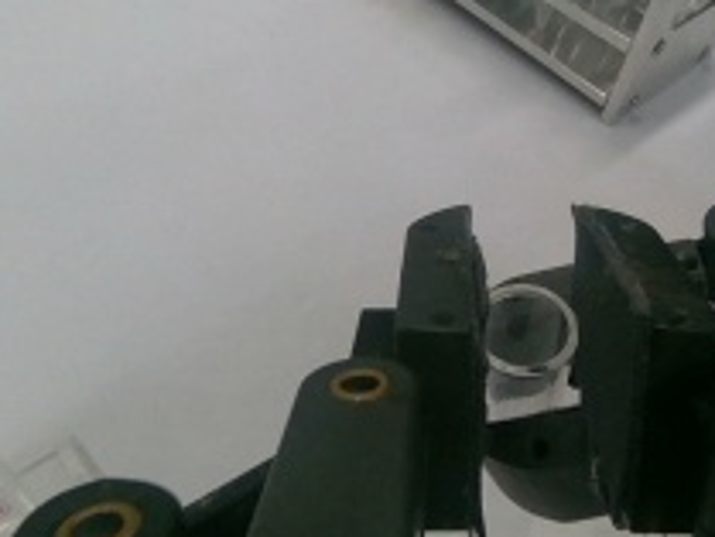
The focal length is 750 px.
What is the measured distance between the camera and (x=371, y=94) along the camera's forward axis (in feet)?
1.090

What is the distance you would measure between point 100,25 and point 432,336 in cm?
31.4

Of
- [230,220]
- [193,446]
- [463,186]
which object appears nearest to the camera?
[193,446]

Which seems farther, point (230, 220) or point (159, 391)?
point (230, 220)

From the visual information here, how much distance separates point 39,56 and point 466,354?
304 mm

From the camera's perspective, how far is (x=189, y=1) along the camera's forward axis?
1.193 ft

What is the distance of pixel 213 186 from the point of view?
29.1 centimetres

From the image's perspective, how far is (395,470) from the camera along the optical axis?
0.064 metres

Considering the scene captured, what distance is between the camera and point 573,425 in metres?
0.090

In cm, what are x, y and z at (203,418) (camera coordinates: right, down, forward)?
(-4.5, 4.5, 23.1)

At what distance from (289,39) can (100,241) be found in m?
0.140

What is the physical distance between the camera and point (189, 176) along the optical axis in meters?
0.293

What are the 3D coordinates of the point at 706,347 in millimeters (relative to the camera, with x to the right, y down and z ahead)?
(37, 8, 75)

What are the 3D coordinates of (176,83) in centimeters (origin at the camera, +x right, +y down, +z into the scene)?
(-7.6, -7.8, 32.5)

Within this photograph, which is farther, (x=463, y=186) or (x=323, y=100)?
(x=323, y=100)

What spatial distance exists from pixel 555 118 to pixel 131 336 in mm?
205

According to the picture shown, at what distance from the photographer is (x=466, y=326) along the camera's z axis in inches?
3.21

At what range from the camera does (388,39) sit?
0.359 metres

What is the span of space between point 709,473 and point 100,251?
0.231 metres

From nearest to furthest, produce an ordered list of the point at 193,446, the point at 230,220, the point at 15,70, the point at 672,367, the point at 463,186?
the point at 672,367, the point at 193,446, the point at 230,220, the point at 463,186, the point at 15,70

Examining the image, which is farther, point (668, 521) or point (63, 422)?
point (63, 422)

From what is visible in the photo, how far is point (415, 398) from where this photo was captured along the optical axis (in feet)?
0.241
